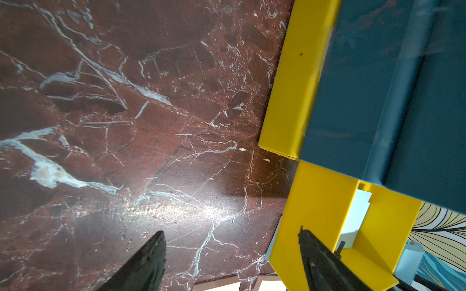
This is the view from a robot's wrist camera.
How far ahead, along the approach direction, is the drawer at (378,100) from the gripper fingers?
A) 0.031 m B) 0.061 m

B

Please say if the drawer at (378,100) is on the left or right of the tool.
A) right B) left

A

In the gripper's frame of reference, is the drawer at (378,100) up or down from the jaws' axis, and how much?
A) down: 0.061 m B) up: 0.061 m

B

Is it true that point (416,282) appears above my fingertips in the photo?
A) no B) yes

A

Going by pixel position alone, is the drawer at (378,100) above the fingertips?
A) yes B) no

A

